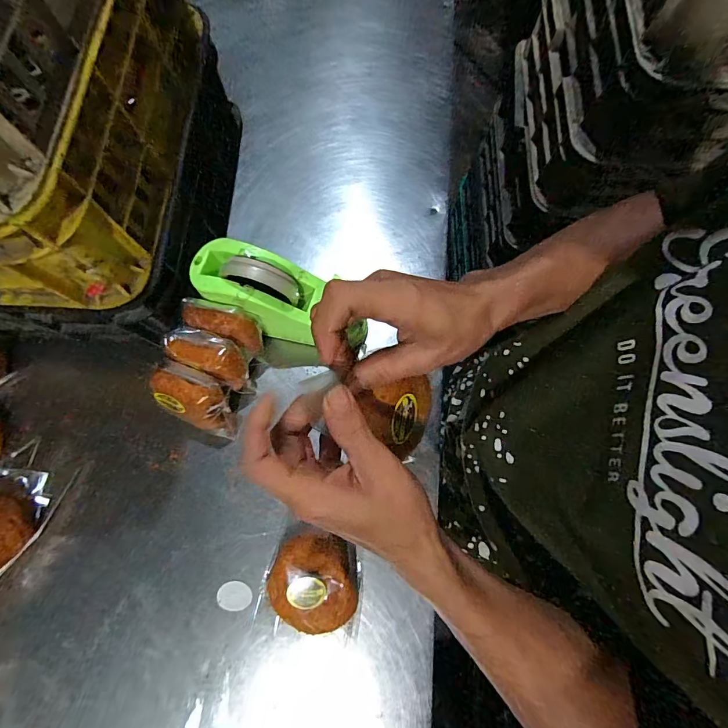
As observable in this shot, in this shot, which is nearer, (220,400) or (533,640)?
(533,640)

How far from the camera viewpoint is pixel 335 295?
0.680ft

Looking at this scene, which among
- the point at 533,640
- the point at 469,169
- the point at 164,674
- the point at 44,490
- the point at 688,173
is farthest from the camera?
the point at 469,169

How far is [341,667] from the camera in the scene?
42.0 cm

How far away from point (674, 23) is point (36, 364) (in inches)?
33.78

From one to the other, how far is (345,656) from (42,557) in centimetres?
36.7

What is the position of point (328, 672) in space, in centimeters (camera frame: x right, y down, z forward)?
(-3.9, 33.3, 41.7)

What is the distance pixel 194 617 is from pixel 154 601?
51 mm

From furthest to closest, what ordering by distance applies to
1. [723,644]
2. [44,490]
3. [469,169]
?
[469,169] → [44,490] → [723,644]

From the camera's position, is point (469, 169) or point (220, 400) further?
point (469, 169)

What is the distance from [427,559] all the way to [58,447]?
0.501m

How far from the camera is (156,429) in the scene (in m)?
0.499

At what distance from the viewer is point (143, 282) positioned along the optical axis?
391mm

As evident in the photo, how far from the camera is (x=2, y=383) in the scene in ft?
1.614

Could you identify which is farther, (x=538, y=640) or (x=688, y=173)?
(x=688, y=173)

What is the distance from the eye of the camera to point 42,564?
1.467 feet

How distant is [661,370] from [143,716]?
0.573m

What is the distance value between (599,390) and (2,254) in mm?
446

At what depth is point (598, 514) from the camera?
248 millimetres

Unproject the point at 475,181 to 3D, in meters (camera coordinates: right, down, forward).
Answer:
(0.300, -0.493, 1.043)

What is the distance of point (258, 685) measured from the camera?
0.410 metres

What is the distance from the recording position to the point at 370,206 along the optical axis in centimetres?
56.7

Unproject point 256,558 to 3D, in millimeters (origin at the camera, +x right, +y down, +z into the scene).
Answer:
(-125, 226, 449)
